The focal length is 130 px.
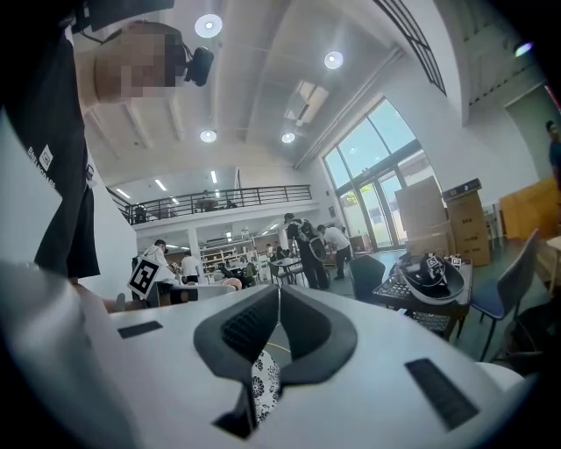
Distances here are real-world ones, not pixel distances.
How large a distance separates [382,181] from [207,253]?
618.5cm

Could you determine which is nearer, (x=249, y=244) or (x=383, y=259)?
(x=383, y=259)

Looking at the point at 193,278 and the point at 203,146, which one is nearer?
the point at 193,278

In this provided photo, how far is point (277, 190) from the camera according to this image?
5395 millimetres

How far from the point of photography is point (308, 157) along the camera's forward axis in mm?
5329

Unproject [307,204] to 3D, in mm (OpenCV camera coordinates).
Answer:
(1097, -747, 5540)

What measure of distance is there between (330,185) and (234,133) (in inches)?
170.64

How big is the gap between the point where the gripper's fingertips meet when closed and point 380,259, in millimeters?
3938

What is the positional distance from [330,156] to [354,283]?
16.914ft

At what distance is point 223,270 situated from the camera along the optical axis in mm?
3174

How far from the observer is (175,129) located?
339.3 cm

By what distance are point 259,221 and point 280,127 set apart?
148.92 inches

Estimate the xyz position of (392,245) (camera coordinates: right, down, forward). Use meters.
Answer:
(3.284, 0.678, 3.219)

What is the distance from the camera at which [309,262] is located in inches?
96.66

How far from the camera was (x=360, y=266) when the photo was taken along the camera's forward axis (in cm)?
114.8

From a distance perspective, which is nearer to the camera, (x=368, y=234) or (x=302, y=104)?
(x=302, y=104)

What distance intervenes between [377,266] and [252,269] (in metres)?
3.15

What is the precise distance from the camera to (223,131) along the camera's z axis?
167.14 inches

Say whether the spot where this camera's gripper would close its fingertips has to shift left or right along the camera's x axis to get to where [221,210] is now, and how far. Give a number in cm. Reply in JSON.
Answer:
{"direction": "left", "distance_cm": 224.6}

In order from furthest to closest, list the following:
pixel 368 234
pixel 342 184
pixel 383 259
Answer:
1. pixel 342 184
2. pixel 368 234
3. pixel 383 259

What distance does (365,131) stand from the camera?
3240mm

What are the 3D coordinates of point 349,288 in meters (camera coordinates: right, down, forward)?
(1.282, 1.246, 2.190)

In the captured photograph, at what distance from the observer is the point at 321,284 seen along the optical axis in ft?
8.06

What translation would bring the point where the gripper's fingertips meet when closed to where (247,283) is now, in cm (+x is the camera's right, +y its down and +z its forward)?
(-85.5, 151.3, 302.6)

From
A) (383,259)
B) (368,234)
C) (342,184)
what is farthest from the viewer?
(342,184)

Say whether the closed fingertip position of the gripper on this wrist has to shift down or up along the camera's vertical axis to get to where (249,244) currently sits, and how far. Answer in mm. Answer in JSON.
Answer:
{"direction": "down", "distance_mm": 721}

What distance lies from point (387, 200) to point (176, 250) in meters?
7.82
